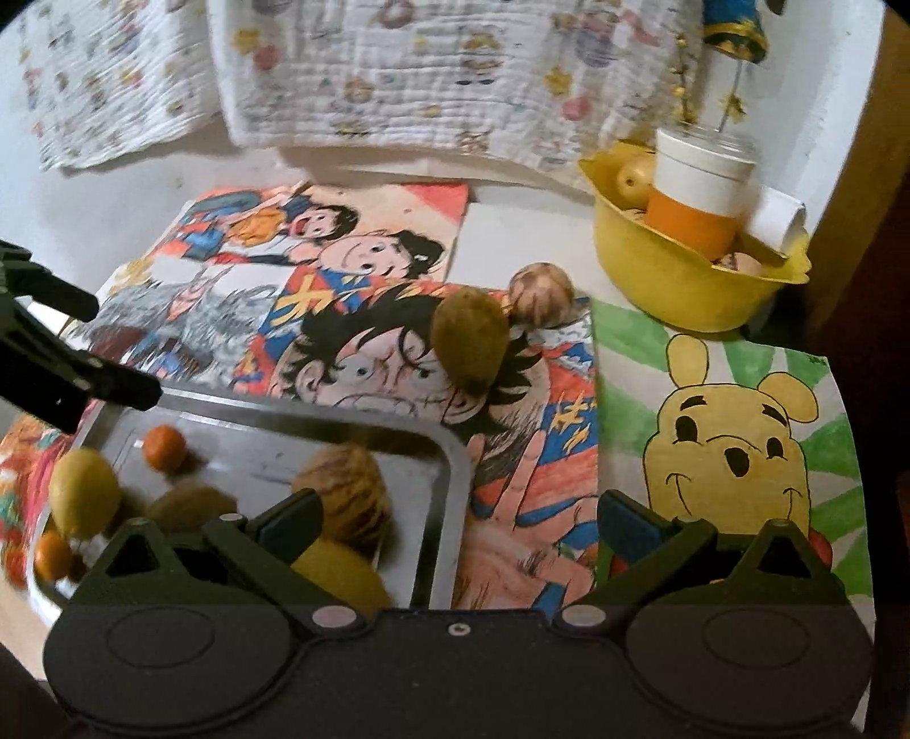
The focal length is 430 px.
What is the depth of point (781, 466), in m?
0.247
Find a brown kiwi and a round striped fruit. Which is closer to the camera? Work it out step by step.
Brown kiwi: at (191, 509), depth ≈ 18.4 cm
Round striped fruit: at (541, 296), depth ≈ 30.0 cm
Depths: 18.4 < 30.0
Closer to the camera: brown kiwi
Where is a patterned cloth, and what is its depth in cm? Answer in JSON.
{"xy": [398, 74], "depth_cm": 31.9}
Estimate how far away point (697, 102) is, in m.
0.292
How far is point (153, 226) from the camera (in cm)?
53.0
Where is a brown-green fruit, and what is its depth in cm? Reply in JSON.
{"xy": [470, 336], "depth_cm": 26.2}
